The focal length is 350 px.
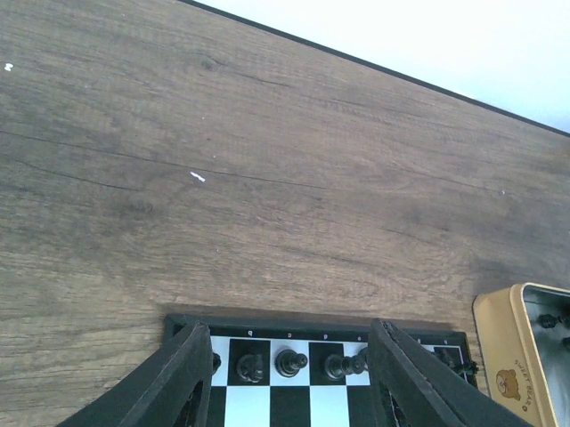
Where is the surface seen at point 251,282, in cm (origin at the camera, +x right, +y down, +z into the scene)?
(-3.1, 5.6, 29.6)

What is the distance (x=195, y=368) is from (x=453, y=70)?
2.028 feet

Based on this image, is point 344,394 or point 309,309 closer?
point 344,394

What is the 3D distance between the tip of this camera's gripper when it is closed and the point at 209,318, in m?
0.177

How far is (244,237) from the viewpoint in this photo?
1.022 feet

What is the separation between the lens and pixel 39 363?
8.65 inches

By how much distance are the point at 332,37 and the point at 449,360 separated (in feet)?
1.437

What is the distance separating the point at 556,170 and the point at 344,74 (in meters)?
0.406

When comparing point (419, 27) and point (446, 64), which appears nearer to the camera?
point (419, 27)

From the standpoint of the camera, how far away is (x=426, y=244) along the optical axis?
39.3cm

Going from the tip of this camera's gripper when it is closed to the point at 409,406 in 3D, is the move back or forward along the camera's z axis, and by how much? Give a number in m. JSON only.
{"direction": "back", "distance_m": 0.028}

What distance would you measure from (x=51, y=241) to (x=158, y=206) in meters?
0.081

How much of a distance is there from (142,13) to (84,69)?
10.7 cm

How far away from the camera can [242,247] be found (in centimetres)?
30.7

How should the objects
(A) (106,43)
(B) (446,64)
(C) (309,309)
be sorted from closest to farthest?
(C) (309,309), (A) (106,43), (B) (446,64)

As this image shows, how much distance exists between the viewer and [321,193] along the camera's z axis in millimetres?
367

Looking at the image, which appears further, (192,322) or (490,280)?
(490,280)

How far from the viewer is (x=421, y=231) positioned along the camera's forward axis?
39.9 cm

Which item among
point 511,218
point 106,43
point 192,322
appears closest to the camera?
point 192,322

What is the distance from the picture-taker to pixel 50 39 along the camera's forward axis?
0.322 metres

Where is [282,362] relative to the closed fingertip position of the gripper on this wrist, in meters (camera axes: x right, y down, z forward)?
(-0.005, 0.073, 0.161)

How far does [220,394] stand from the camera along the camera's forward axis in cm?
23.7

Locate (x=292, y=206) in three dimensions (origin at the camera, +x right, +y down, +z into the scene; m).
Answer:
(0.004, -0.010, 0.346)

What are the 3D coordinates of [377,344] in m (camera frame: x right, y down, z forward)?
(0.022, 0.032, 0.088)

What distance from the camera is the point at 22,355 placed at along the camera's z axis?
0.218m

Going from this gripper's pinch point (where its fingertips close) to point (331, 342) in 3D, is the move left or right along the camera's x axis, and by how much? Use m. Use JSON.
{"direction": "right", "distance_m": 0.034}

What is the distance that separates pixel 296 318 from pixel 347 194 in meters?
0.150
